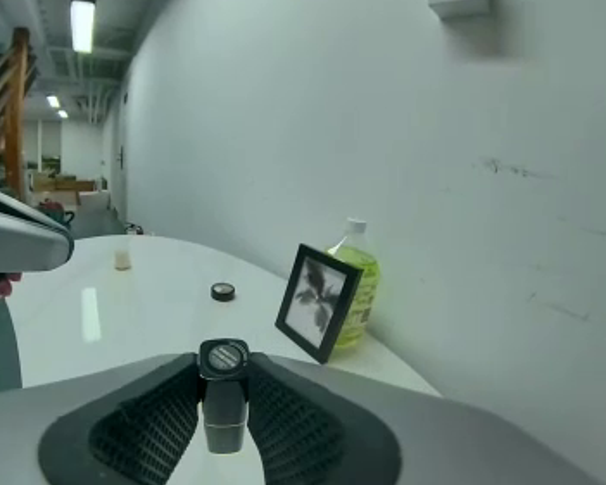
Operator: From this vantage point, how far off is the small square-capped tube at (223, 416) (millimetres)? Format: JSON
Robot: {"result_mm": 102}
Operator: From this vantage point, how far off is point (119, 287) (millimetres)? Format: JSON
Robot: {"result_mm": 459}
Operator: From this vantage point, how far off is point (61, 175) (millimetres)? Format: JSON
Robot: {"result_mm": 2992}
